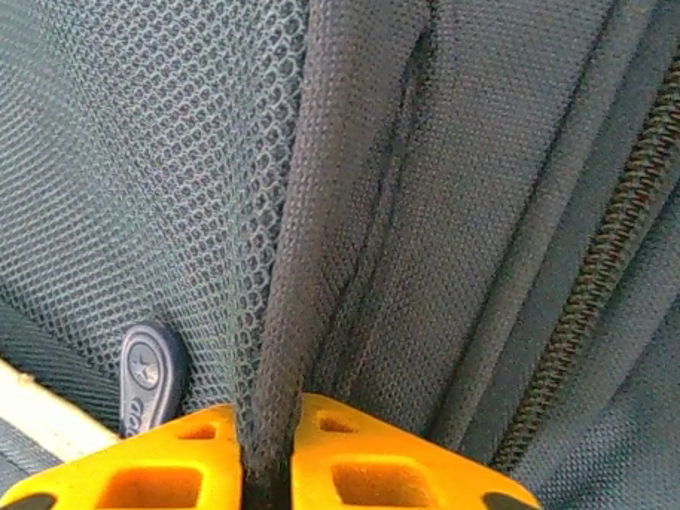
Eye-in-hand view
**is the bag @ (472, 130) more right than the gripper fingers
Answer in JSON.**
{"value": true}

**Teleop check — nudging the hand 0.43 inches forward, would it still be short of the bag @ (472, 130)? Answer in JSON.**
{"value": true}

